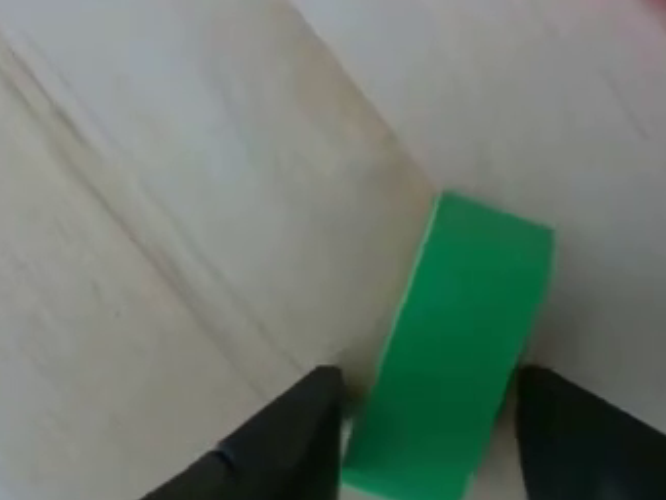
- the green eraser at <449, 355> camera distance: 8.4 centimeters
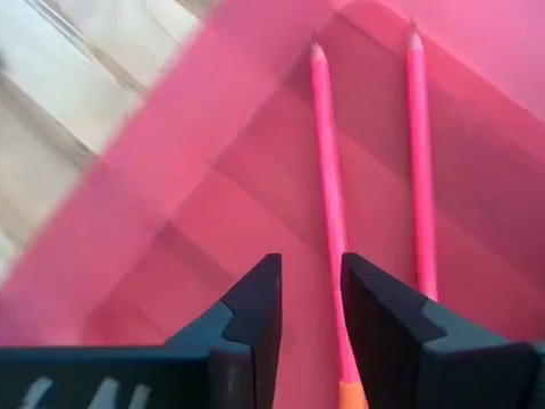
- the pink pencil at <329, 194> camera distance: 17.3 centimeters
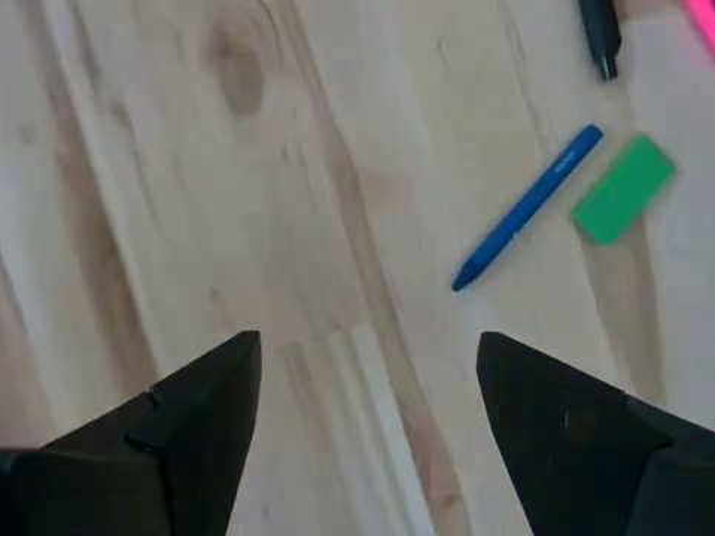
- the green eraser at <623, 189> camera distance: 20.6 centimeters
